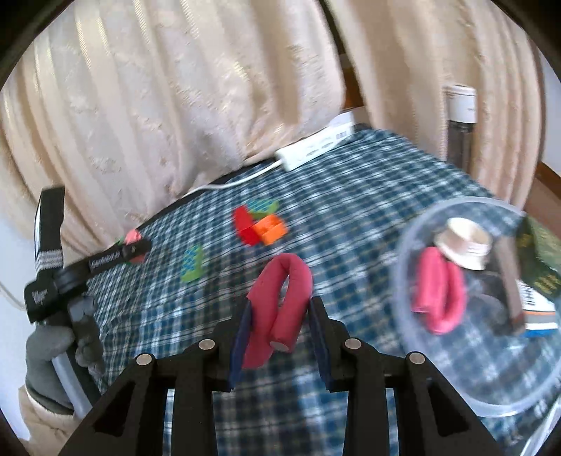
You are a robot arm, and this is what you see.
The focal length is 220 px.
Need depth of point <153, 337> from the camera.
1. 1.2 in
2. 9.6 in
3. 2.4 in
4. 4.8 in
2
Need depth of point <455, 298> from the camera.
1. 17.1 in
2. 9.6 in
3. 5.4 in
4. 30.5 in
3
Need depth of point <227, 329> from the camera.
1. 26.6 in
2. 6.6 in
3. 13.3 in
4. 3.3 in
4
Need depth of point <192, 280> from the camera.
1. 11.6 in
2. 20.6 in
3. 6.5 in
1
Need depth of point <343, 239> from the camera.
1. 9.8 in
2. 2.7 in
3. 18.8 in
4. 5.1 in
1
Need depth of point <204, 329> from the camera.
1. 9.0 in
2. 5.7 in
1
